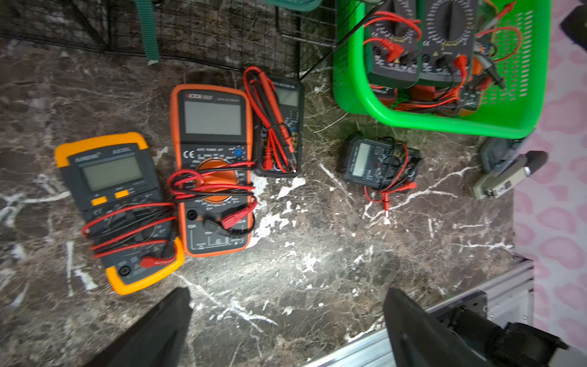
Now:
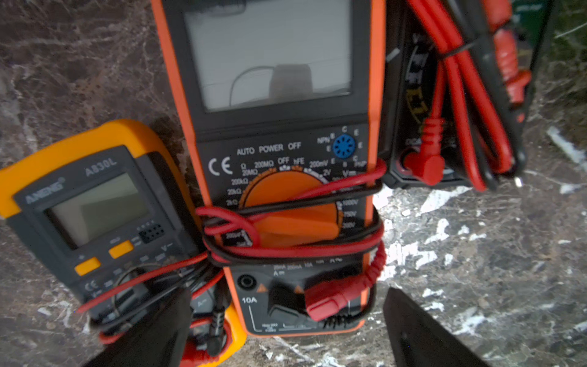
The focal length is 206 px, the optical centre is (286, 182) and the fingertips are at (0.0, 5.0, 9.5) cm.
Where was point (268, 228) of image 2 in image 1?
[207, 181]
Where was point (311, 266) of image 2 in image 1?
[224, 205]
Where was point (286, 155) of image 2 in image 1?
[217, 153]
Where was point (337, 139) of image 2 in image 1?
[236, 149]
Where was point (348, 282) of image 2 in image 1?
[241, 210]
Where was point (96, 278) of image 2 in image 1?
[102, 208]
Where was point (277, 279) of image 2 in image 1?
[207, 213]
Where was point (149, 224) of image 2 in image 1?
[141, 182]
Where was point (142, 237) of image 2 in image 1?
[135, 189]
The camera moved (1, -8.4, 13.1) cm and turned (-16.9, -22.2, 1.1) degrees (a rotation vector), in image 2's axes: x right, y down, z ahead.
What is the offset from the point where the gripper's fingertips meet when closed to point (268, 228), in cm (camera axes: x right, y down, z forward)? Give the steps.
Match in image 1: (207, 181)
Lens distortion: small
Without the rotation = (207, 181) rotated by (16.9, 22.2, -1.1) degrees = (289, 121)
Parallax in y = 121 - 228 = -107 px
Pixels from centre = 121 - 182 = -61 px
Depth = (focal length * move down - pixels from centre * move ahead) / parallax = (206 * (-8.4) - (-61) * 13.1) / (-107) = (-1730.4 - (-799.1)) / (-107) = -931.3 / (-107) = 8.7 cm
Right of the camera = (x - centre x) * depth / focal length = (268 - 286) * 8.7 / 206 = -0.8 cm
Down from the camera = (y - centre y) * depth / focal length = (228 - 182) * 8.7 / 206 = 1.9 cm
From the fingertips = (right, down, depth) - fingertips = (-0.8, 1.9, 8.7) - (0.0, 5.0, 9.5) = (-0.8, -3.1, -0.8) cm
Between the fingers? no
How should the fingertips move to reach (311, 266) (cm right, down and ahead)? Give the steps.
Match in image 1: (224, 205)
Lens distortion: small
Without the rotation = (224, 205) rotated by (16.9, 22.2, -1.1) degrees = (306, 144)
Parallax in y = 144 - 266 = -122 px
Pixels from centre = 144 - 182 = -38 px
Depth = (focal length * move down - pixels from centre * move ahead) / parallax = (206 * (-8.4) - (-38) * 13.1) / (-122) = (-1730.4 - (-497.8)) / (-122) = -1232.6 / (-122) = 10.1 cm
Right of the camera: about 1.2 cm
Down from the camera: about 3.9 cm
From the fingertips = (right, down, depth) - fingertips = (1.2, 3.9, 10.1) - (0.0, 5.0, 9.5) = (1.2, -1.1, 0.6) cm
Between the fingers? maybe
